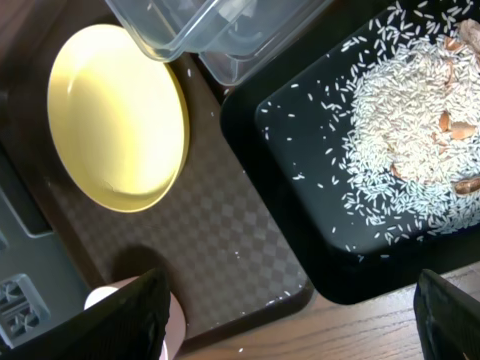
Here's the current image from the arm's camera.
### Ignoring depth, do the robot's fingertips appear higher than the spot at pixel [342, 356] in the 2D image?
Yes.

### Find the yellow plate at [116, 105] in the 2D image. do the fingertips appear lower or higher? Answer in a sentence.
The fingertips are lower in the 2D image.

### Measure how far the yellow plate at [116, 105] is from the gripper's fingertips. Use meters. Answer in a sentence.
I'd put it at 0.323 meters.

